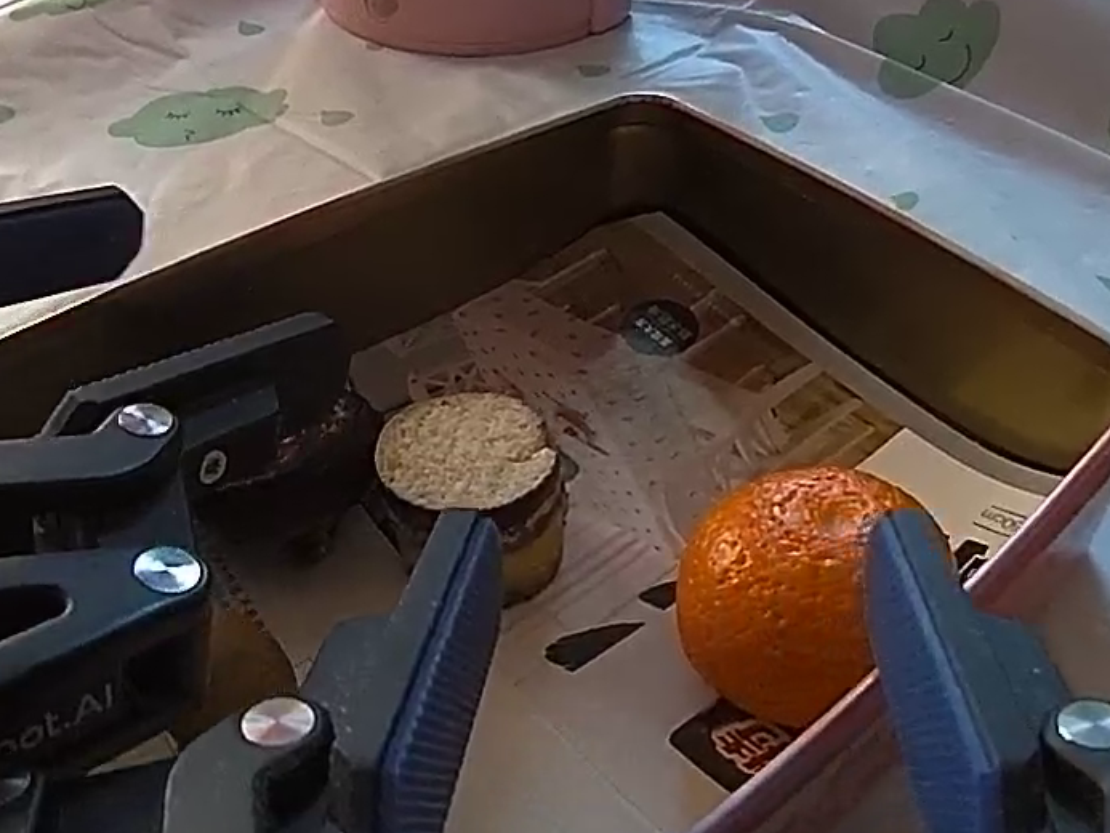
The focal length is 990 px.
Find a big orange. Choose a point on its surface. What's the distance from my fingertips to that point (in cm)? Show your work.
Where the fingertips would meet: pixel (684, 549), depth ≈ 12.9 cm
Big orange: pixel (766, 588), depth ≈ 14.5 cm
Ahead = object depth − fingertip depth = 14.5 − 12.9 = 1.6 cm
Right of the fingertips ≈ 1.3 cm
Down from the fingertips ≈ 1.1 cm
Straight-line distance = √(ahead² + right² + down²) = √(1.6² + 1.3² + 1.1²) = 2.3 cm
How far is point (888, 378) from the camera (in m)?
0.23
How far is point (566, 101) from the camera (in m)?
0.34
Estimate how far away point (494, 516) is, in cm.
15.8
